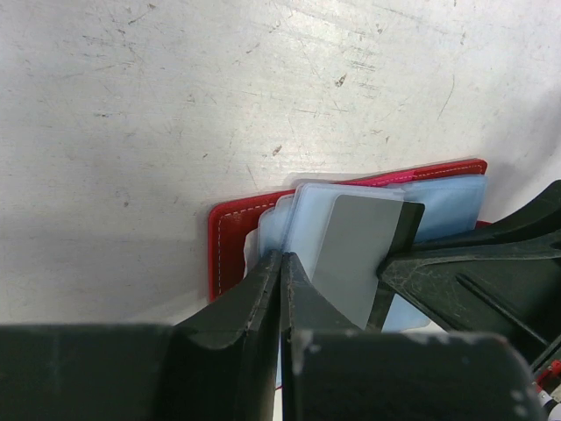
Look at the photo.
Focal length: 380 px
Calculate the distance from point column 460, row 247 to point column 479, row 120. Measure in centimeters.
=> ~7 centimeters
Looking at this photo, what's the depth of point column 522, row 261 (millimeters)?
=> The depth is 169 millimeters.
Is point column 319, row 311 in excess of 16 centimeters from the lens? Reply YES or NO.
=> NO
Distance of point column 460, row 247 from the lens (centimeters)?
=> Depth: 18 centimeters.
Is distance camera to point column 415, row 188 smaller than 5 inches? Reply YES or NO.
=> NO
